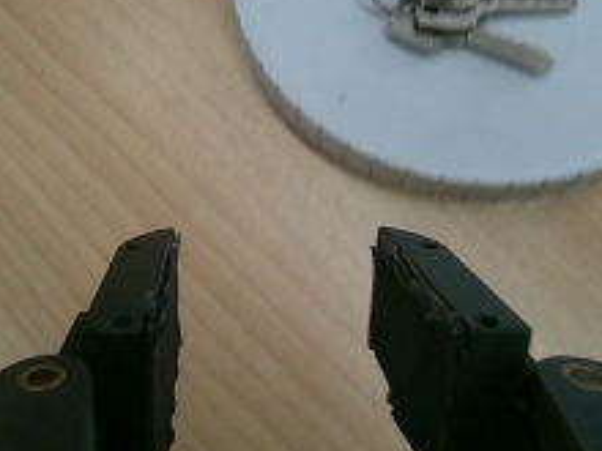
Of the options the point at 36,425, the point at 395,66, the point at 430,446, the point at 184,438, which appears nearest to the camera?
the point at 36,425

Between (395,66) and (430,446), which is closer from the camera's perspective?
(430,446)

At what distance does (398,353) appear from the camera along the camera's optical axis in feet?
0.308

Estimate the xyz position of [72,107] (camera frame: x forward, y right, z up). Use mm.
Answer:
(209, -83, 43)

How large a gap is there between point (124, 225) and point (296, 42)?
8.5 cm

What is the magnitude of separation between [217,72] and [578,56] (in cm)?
11.8

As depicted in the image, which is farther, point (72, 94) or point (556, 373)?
point (72, 94)

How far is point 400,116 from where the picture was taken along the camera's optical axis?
0.642 feet

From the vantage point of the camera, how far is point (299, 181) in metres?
0.202

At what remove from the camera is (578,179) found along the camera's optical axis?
0.195 m

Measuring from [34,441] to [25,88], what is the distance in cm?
18.8

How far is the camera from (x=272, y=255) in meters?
0.196

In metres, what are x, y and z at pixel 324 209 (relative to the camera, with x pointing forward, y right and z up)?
(0.200, 0.007, 0.005)

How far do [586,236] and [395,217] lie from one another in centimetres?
5.9

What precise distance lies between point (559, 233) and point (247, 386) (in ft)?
0.359

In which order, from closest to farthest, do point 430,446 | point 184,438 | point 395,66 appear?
point 430,446
point 184,438
point 395,66

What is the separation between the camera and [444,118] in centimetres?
19.6

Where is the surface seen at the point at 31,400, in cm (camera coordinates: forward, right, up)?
(6.2, -3.0, -1.9)

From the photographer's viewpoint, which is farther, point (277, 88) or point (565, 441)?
point (277, 88)

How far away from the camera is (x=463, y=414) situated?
7.6cm

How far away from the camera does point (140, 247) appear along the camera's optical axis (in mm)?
96

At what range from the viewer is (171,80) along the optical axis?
0.695 feet

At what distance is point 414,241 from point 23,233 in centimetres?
15.1
